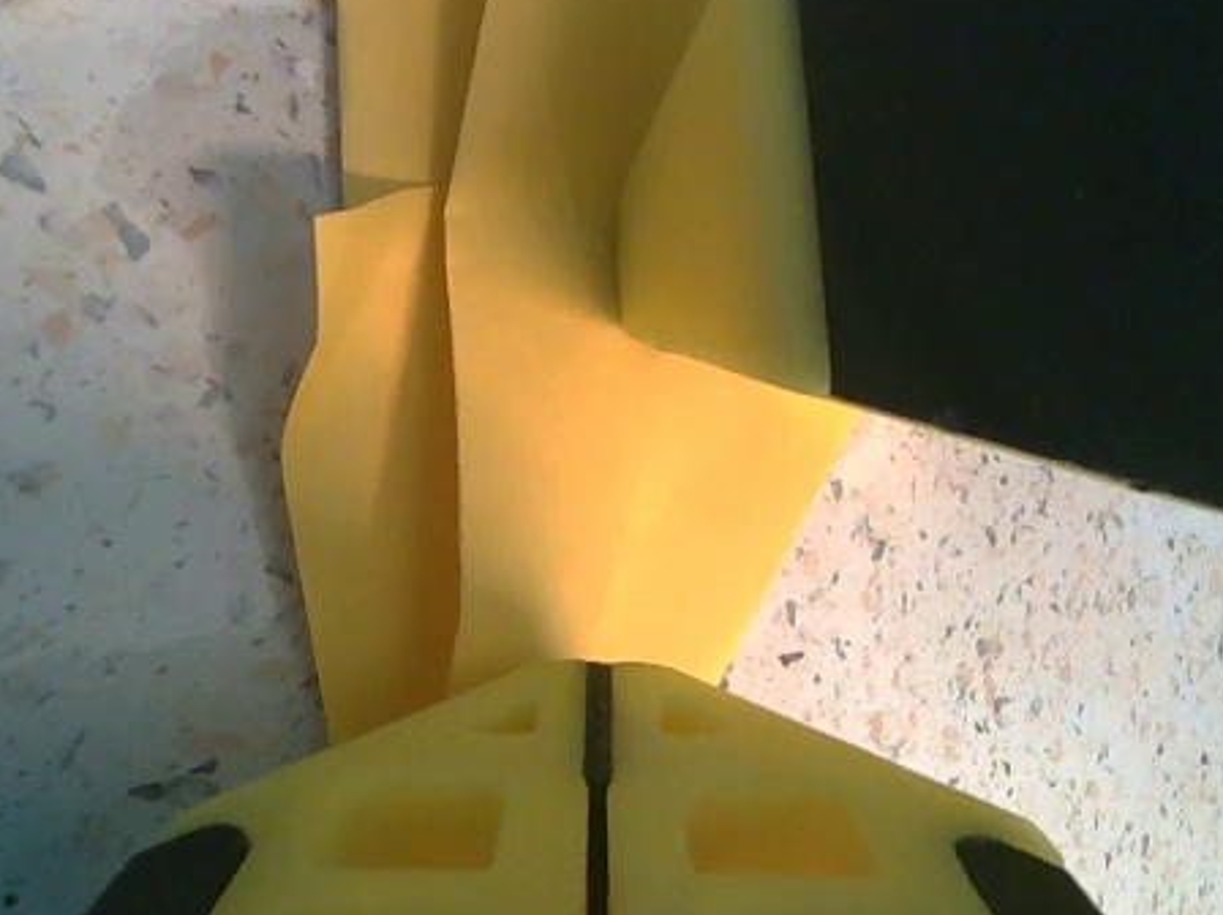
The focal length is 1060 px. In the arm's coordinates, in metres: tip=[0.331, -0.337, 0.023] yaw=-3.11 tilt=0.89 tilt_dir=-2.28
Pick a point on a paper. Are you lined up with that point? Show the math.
Paper: pixel (535, 221)
Going straight down, the gripper lands at: (517, 694)
Offset right in the image ≈ -0.003 m
Offset up in the image ≈ 0.045 m
Image right, in the arm's axes = (cos(yaw), sin(yaw)) = (cos(-3.11), sin(-3.11)) = (-1.000, -0.032)
Image up, in the arm's axes = (-sin(yaw), cos(yaw)) = (0.032, -1.000)
Move = offset right × image right + offset up × image up = -0.003 × (-1.000, -0.032) + 0.045 × (0.032, -1.000) = (0.004, -0.045) m
Goal = tip + move = (0.331, -0.337) + (0.004, -0.045) = (0.335, -0.382) m
Distance to move = √(0.004² + (-0.045)²) = 0.045 m
Lined up (within 0.02 m)? 0.045 ≥ 0.02, so no
